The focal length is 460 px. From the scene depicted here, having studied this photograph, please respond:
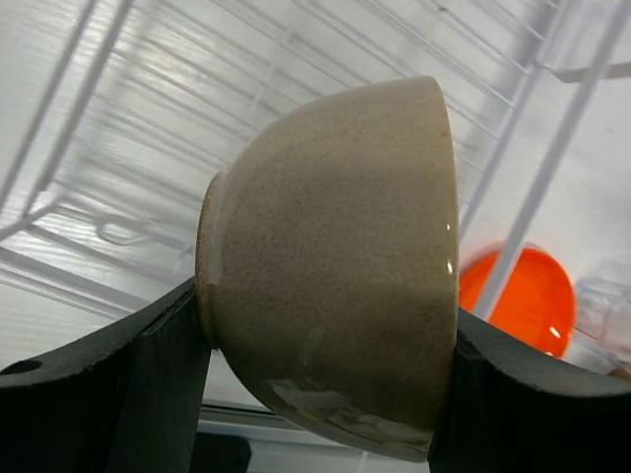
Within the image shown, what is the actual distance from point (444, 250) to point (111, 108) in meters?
0.268

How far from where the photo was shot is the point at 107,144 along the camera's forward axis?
29.5 centimetres

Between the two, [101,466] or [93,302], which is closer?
[101,466]

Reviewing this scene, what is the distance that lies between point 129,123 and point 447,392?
0.890 ft

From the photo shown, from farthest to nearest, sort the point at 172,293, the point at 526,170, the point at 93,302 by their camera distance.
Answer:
the point at 526,170 > the point at 93,302 > the point at 172,293

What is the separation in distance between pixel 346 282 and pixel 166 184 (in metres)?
0.245

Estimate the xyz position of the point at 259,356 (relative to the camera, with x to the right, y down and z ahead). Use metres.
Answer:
(-0.013, 0.028, 0.106)

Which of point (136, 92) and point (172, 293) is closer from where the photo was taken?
point (172, 293)

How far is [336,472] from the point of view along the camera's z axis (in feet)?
1.306

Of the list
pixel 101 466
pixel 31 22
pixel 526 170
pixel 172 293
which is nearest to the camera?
pixel 101 466

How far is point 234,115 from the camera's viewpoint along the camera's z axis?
31.5cm

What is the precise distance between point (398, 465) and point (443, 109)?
15.67 inches

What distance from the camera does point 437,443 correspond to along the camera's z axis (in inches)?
4.12

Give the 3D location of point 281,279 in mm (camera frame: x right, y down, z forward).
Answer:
(-7, 10, 101)

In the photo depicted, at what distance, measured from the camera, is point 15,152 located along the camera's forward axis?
0.280 meters

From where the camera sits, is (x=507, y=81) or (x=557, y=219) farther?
(x=557, y=219)

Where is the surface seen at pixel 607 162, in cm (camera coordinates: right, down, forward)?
(28.2, -7.1, 42.5)

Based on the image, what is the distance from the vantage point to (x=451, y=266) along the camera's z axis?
90 mm

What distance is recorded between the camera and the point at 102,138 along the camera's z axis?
0.962 ft

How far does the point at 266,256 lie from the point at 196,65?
9.47 inches

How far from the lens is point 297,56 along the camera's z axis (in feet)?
1.047

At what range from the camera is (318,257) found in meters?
0.098

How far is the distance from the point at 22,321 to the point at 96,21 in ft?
0.650
